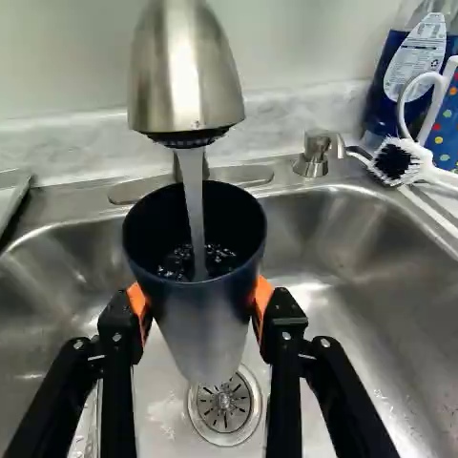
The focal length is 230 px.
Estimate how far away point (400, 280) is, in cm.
31.0
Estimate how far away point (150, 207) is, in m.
0.12
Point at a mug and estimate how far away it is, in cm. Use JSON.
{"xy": [456, 116], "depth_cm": 27.5}
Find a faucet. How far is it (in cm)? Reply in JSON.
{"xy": [312, 162], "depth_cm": 35.1}
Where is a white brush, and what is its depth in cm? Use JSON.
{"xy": [402, 161], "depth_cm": 29.7}
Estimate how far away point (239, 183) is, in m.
0.35
